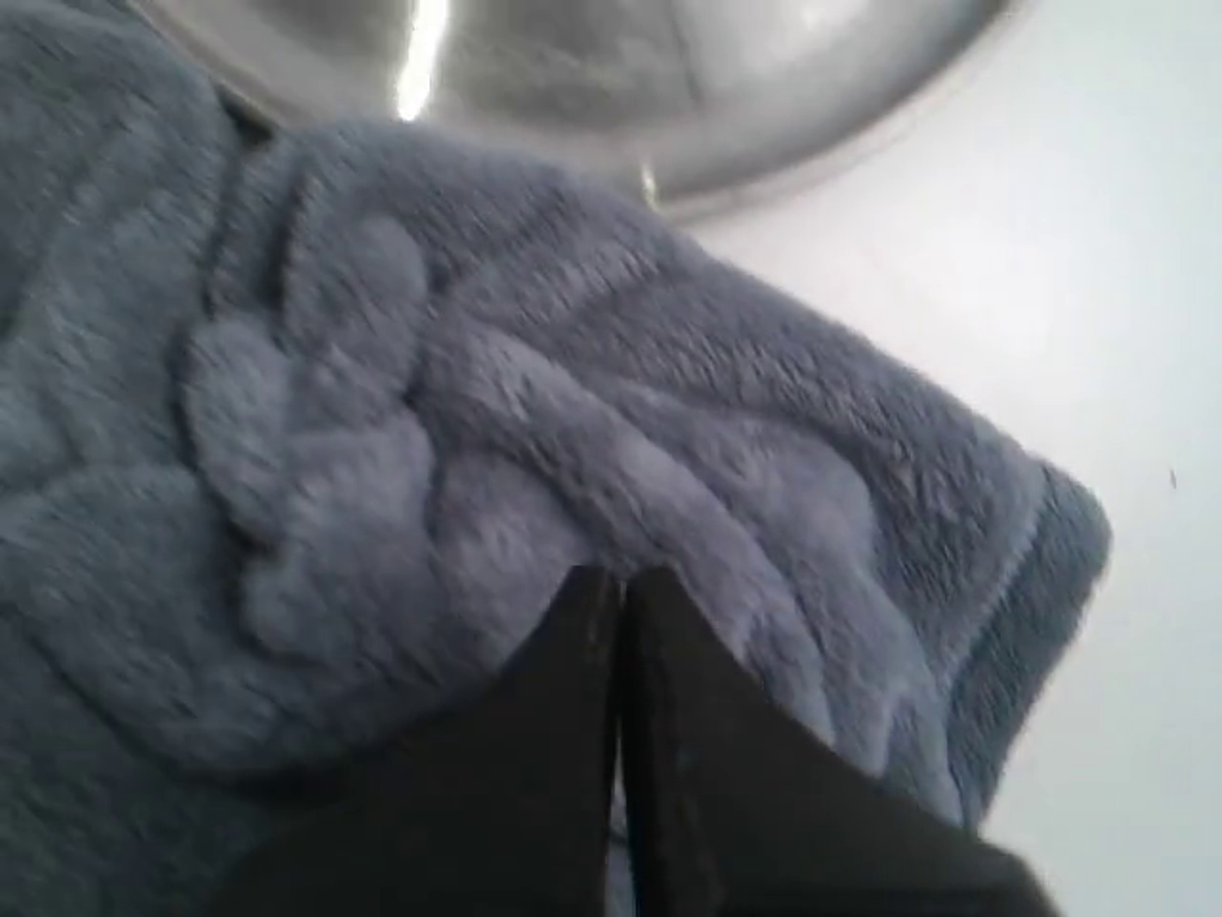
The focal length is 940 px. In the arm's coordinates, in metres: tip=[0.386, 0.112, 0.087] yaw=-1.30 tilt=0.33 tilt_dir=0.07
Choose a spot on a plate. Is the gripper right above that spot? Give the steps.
Plate: pixel (573, 79)
Going straight down, the gripper lands at: (580, 550)
Error right in the picture ≈ -0.003 m
Error up in the picture ≈ 0.108 m
Picture right, in the arm's axes = (cos(yaw), sin(yaw)) = (cos(-1.30), sin(-1.30)) = (0.267, -0.964)
Picture up, in the arm's axes = (-sin(yaw), cos(yaw)) = (0.964, 0.267)
Move = error right · picture right + error up · picture up = -0.003 · (0.267, -0.964) + 0.108 · (0.964, 0.267) = (0.103, 0.032) m
Goal = tip + move = (0.386, 0.112) + (0.103, 0.032) = (0.489, 0.144) m
Distance to move = √(0.103² + 0.032²) = 0.108 m
Lined up (within 0.02 m)? 0.108 ≥ 0.02, so no
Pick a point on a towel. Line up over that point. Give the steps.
Towel: pixel (476, 440)
Going straight down, the gripper lands at: (580, 550)
Error right in the picture ≈ -0.022 m
Error up in the picture ≈ 0.027 m
Picture right, in the arm's axes = (cos(yaw), sin(yaw)) = (cos(-1.30), sin(-1.30)) = (0.267, -0.964)
Picture up, in the arm's axes = (-sin(yaw), cos(yaw)) = (0.964, 0.267)
Move = error right · picture right + error up · picture up = -0.022 · (0.267, -0.964) + 0.027 · (0.964, 0.267) = (0.020, 0.028) m
Goal = tip + move = (0.386, 0.112) + (0.020, 0.028) = (0.406, 0.140) m
Distance to move = √(0.020² + 0.028²) = 0.034 m
Already lined up (within 0.02 m)? 0.034 ≥ 0.02, so no
